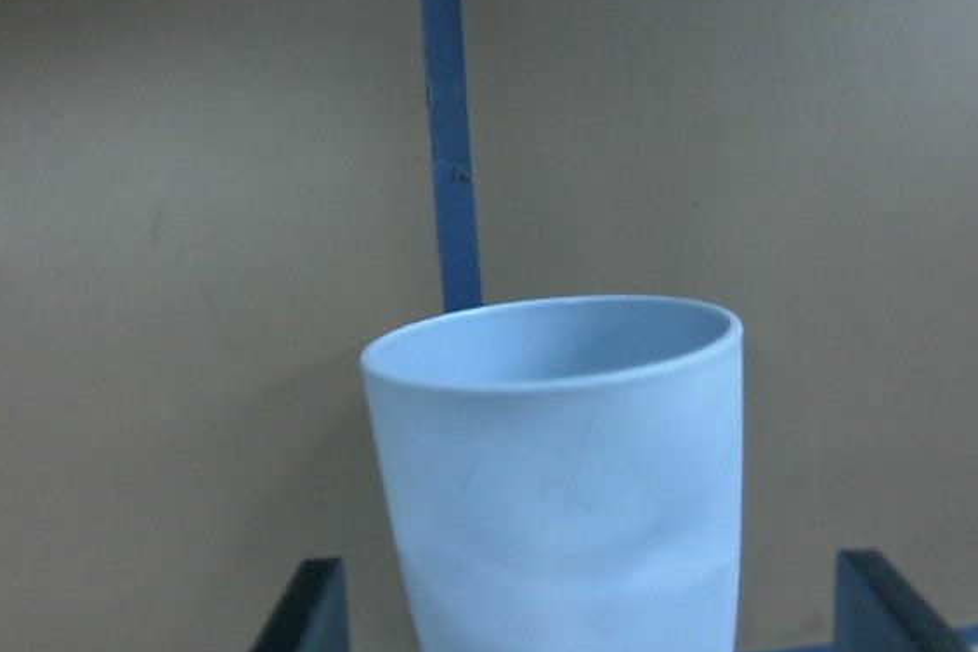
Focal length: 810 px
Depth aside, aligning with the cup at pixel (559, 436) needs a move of 0.005 m left and 0.028 m up.
